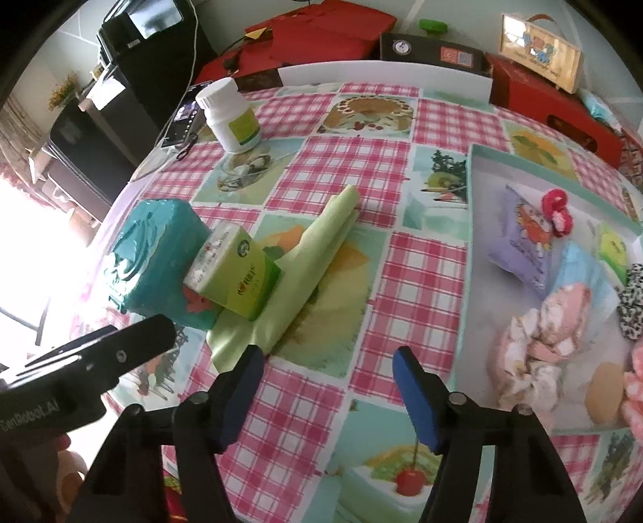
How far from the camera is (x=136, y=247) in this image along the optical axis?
0.120m

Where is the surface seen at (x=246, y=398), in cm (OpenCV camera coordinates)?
(-3.2, 4.6, 8.8)

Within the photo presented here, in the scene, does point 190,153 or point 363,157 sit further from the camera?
point 190,153

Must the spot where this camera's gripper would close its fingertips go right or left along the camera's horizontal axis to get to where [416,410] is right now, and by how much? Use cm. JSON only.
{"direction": "right", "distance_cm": 3.3}

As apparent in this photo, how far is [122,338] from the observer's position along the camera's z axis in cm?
7.9

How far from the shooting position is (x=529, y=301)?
0.452ft

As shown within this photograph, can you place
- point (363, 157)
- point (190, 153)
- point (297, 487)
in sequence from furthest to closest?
point (190, 153)
point (363, 157)
point (297, 487)

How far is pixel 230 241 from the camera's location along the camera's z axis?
0.439ft

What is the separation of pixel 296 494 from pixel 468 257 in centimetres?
19.1

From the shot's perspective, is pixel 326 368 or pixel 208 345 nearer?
pixel 326 368

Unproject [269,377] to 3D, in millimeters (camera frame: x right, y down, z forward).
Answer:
(-40, 66, 162)

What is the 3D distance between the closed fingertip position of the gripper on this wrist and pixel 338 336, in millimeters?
36

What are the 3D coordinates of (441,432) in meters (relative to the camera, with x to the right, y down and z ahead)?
(0.035, 0.046, 0.060)

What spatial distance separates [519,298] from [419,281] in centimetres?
8.1

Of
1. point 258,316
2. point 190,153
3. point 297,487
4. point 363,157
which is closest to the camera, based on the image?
point 297,487

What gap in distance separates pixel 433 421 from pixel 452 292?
0.375 ft

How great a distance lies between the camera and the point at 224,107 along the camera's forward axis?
213 mm

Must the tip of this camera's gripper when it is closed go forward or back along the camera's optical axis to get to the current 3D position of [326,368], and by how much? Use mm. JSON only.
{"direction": "forward", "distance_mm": 28}

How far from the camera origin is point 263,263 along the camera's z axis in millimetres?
165

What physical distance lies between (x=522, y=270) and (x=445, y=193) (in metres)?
0.097

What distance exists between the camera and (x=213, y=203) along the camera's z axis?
248 mm

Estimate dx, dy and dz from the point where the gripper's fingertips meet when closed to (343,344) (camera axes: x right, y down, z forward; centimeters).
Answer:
(1.0, 0.4, 3.2)

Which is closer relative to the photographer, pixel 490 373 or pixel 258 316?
pixel 490 373

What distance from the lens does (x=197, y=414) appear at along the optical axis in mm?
65

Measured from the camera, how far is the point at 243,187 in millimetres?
248

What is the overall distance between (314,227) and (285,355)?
3.69 inches
